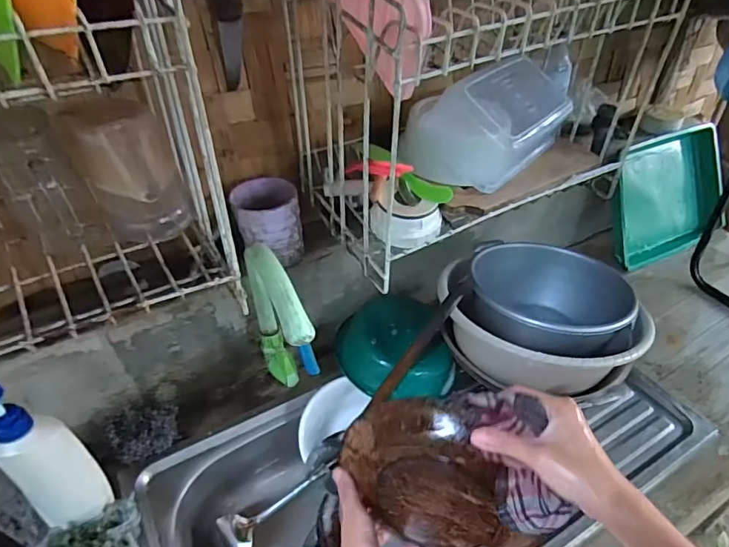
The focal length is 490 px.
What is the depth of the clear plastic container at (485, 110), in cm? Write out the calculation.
Edge pixels: (397, 158), (570, 63)
Real span ≈ 27.6 cm
Span in pixels = √((570 − 397)² + (158 − 63)²) = 197 px
Depth = focal length × real span ÷ span in pixels = 490 × 27.6 ÷ 197 = 68.6 cm
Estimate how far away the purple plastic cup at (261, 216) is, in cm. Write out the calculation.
Edge pixels: (283, 178), (283, 265)
Real span ≈ 11.8 cm
Span in pixels = 265 − 178 = 87 px
Depth = focal length × real span ÷ span in pixels = 490 × 11.8 ÷ 87 = 66.5 cm
